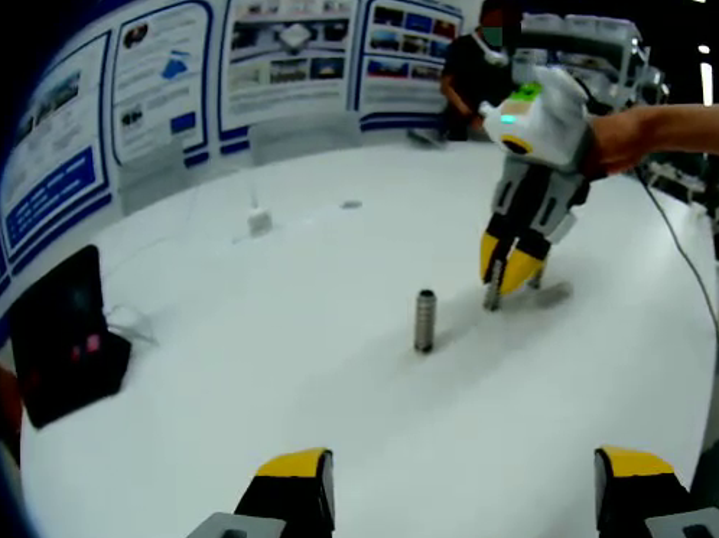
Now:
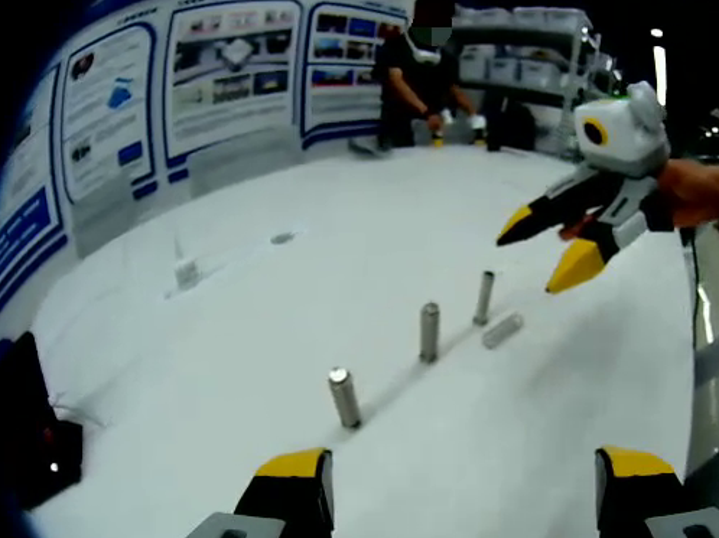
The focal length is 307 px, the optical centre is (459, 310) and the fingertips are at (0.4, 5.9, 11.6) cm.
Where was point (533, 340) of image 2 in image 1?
[553, 326]
